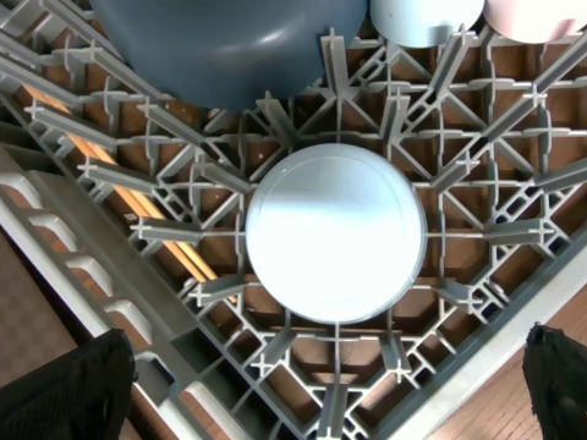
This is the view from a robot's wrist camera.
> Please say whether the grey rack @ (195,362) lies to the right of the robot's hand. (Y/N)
N.
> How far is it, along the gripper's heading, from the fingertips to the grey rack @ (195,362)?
0.131 m.
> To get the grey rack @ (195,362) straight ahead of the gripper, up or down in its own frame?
Down.
